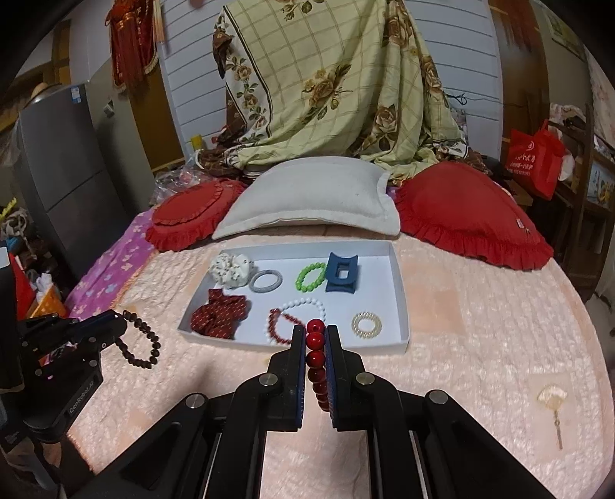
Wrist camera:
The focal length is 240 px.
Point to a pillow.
(x=308, y=196)
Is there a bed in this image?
Yes
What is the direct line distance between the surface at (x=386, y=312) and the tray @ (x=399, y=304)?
Approximately 23 mm
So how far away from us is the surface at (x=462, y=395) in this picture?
Approximately 213 mm
